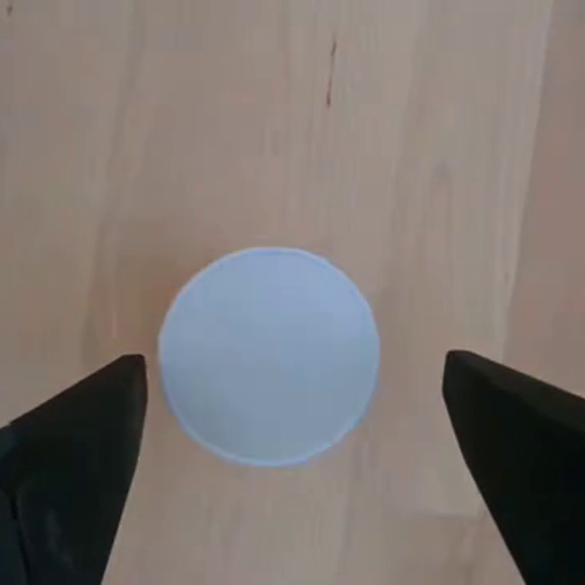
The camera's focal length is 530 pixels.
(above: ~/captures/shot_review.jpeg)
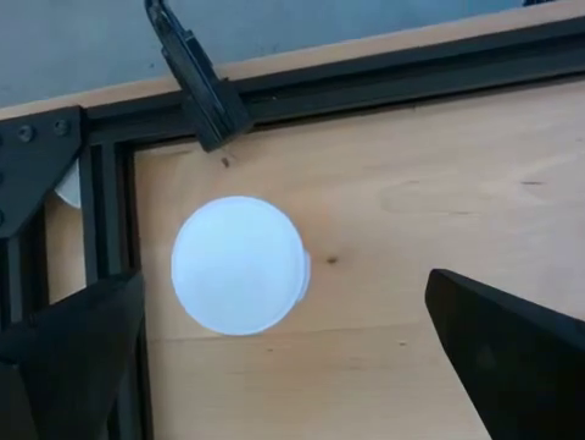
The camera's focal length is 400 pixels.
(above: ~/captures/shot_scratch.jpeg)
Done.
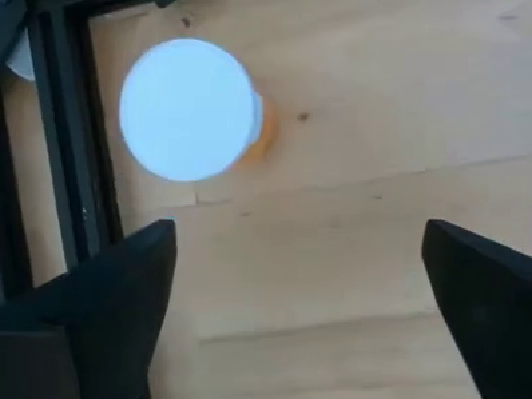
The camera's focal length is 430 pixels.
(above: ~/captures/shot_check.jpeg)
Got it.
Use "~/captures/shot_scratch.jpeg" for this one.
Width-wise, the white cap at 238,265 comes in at 4.5 centimetres.
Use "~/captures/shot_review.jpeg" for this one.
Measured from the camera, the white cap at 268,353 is 10.7 centimetres away.
